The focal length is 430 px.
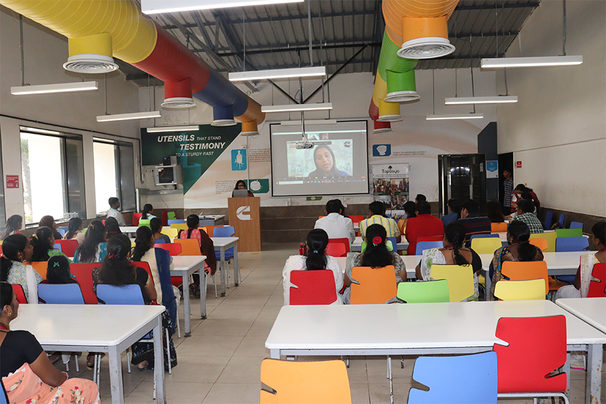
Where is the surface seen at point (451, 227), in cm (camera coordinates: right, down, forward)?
(131, 22, 384)

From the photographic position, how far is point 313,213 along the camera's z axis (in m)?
11.8

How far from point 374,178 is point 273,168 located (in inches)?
108

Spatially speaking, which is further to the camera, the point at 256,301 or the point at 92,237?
the point at 256,301

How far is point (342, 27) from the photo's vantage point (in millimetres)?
9000

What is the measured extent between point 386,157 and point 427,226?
19.2ft

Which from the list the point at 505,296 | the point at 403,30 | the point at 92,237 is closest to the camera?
the point at 505,296

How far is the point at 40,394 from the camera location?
7.36 feet

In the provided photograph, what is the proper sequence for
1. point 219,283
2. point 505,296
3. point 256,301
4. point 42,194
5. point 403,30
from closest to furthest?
point 505,296 < point 403,30 < point 256,301 < point 219,283 < point 42,194

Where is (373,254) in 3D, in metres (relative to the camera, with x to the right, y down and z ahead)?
(0.59, 0.45, 3.65)

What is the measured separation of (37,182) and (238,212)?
13.7ft

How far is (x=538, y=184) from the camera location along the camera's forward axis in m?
8.88

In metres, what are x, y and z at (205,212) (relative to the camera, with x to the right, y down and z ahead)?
(-2.73, 0.29, 12.09)

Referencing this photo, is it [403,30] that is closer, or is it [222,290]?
[403,30]

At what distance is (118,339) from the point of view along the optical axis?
252 centimetres

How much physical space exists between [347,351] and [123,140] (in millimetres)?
10697

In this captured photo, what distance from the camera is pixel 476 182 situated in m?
11.6

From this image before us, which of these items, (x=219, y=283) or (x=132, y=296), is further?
(x=219, y=283)

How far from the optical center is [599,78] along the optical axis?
640 cm

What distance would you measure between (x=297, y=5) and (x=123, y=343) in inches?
272

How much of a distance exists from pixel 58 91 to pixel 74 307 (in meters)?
4.37

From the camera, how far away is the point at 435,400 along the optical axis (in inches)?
76.1

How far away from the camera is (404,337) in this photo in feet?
7.82
